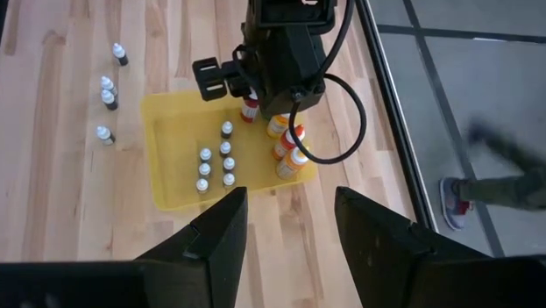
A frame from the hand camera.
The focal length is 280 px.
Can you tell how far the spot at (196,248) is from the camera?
Roughly 6.2 centimeters.

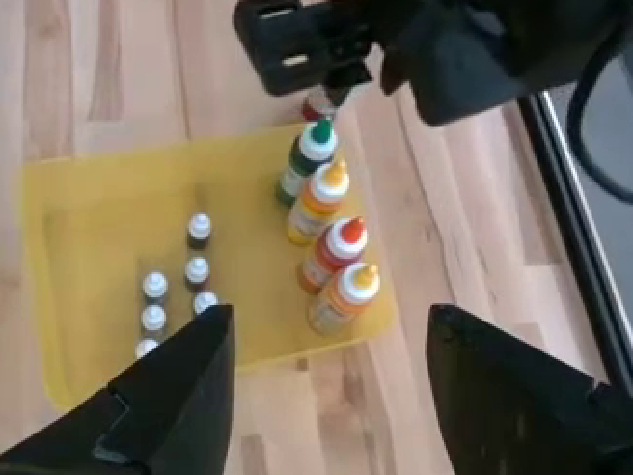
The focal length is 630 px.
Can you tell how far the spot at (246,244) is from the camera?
Roughly 54.2 centimeters.

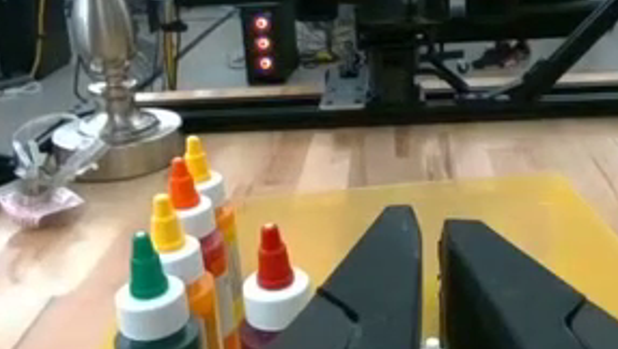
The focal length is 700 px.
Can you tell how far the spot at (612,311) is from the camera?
Roughly 35.3 centimeters.

